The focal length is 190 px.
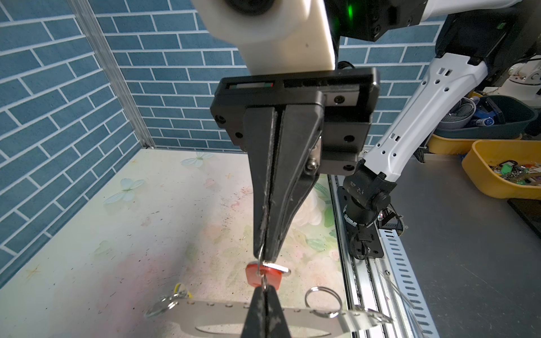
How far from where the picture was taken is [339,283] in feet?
1.27

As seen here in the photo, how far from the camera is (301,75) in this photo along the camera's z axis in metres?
0.11

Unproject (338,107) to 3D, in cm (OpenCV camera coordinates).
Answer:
(4.4, -4.2, 11.0)

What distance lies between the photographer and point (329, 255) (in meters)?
0.43

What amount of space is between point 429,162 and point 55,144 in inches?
43.61

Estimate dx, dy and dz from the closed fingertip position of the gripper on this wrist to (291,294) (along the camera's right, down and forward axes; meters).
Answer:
(0.057, 0.151, 0.281)

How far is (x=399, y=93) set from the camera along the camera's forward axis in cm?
57.1

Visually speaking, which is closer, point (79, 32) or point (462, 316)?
point (462, 316)

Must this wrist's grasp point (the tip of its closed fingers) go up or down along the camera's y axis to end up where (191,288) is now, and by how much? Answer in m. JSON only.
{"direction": "down", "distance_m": 0.146}

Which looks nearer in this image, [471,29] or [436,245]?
[471,29]

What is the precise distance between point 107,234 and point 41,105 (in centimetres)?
33.9

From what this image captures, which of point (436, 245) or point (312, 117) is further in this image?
point (436, 245)

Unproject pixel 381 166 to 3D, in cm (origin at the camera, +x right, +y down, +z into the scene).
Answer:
(22.0, -3.2, 35.3)

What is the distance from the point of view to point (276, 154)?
0.10m

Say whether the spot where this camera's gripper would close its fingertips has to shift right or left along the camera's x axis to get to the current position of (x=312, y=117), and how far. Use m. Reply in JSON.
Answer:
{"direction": "right", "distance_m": 0.026}

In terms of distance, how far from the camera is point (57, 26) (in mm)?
492

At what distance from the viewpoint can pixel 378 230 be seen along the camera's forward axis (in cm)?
45.8

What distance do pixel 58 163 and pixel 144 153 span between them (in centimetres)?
24.5

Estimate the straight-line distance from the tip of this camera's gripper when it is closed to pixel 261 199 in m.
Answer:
0.04

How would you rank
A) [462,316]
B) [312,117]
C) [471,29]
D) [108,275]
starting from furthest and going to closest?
1. [108,275]
2. [462,316]
3. [471,29]
4. [312,117]

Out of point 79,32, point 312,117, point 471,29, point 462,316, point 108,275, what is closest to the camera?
point 312,117

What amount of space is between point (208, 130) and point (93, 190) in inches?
16.33

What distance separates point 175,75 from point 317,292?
710 mm

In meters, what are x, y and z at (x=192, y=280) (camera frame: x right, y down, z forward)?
(-0.148, 0.187, 0.398)

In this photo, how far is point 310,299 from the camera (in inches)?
14.49

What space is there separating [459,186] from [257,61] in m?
0.72

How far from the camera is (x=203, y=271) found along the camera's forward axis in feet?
1.34
